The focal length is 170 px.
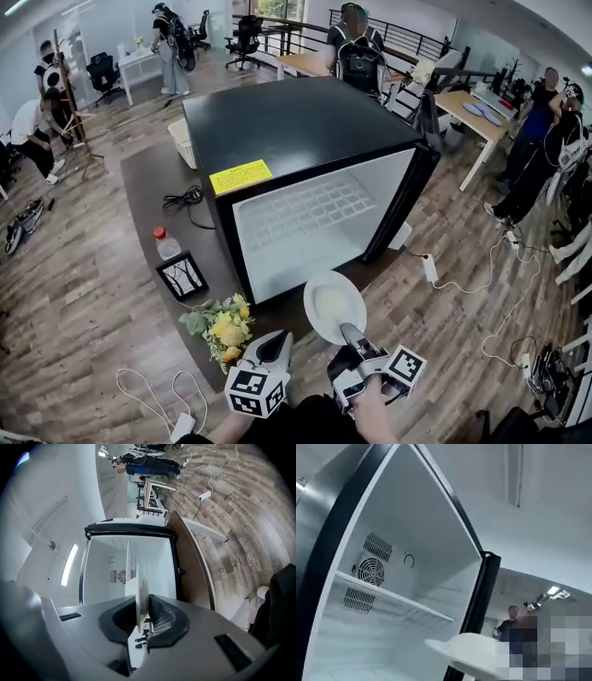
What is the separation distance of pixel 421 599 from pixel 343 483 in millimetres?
420

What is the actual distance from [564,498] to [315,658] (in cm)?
358.3

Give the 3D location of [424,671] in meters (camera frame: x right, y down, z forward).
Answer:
(-0.058, 0.311, 0.415)

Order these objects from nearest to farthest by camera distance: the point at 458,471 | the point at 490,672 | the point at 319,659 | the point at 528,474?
1. the point at 490,672
2. the point at 319,659
3. the point at 528,474
4. the point at 458,471

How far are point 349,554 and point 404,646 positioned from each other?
12.56 inches

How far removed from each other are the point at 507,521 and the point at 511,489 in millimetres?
556

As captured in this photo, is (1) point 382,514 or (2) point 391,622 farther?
(2) point 391,622

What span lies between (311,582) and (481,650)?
185 millimetres

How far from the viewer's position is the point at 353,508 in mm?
171

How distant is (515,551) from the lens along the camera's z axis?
2859mm

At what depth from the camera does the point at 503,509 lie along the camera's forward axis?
318.0 centimetres

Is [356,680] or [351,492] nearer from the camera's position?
[351,492]

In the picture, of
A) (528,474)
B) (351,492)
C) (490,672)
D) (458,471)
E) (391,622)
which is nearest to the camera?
(490,672)

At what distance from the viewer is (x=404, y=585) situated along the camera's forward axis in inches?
21.04

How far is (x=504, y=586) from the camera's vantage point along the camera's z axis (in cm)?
450.3

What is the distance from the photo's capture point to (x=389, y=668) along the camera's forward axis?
429mm

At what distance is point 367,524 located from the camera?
1.354ft

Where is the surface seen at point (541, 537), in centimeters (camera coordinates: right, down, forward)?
(165.6, -50.9, 283.5)

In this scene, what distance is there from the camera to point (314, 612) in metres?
0.133

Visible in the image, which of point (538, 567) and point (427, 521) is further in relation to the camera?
point (538, 567)

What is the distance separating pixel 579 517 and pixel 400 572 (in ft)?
11.652

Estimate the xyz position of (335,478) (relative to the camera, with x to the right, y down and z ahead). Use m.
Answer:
(-0.130, -0.114, 0.195)

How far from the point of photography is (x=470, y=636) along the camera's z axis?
18.6 centimetres
